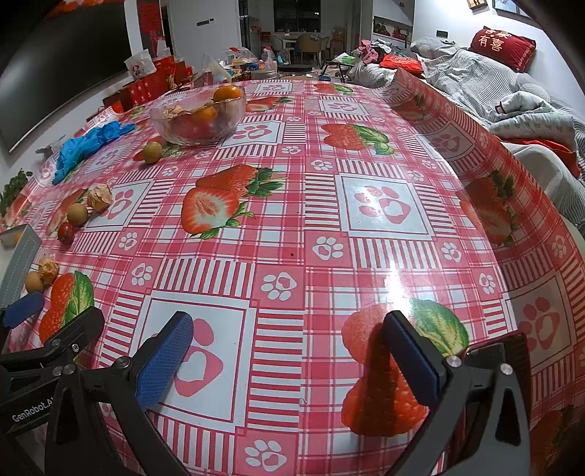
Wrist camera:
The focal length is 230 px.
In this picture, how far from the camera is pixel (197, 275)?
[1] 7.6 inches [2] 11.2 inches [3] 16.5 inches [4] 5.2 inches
4
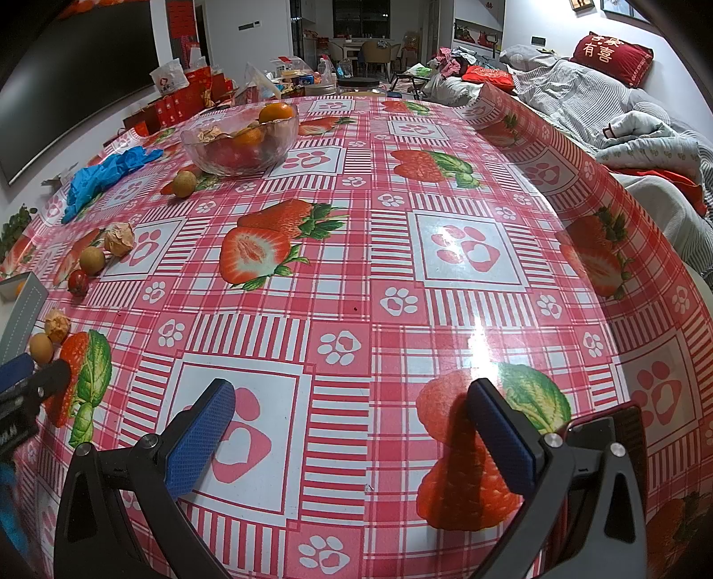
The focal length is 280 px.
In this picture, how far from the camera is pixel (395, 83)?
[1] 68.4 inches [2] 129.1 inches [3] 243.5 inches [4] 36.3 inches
1
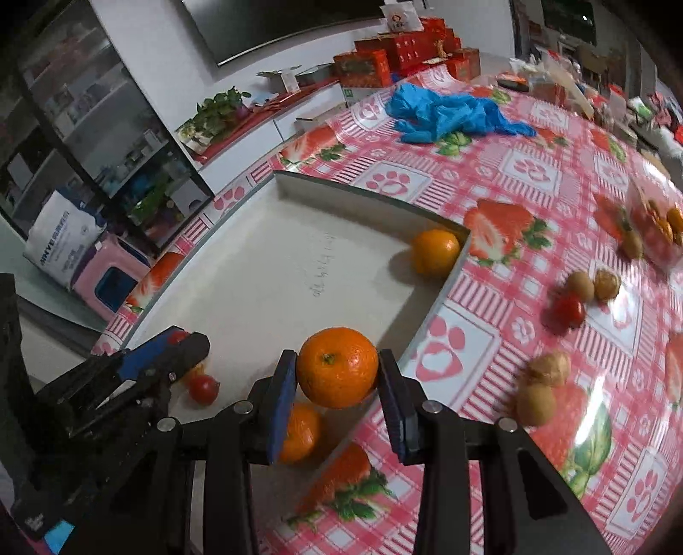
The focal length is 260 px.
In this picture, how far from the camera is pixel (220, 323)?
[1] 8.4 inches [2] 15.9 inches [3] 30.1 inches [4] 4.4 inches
1
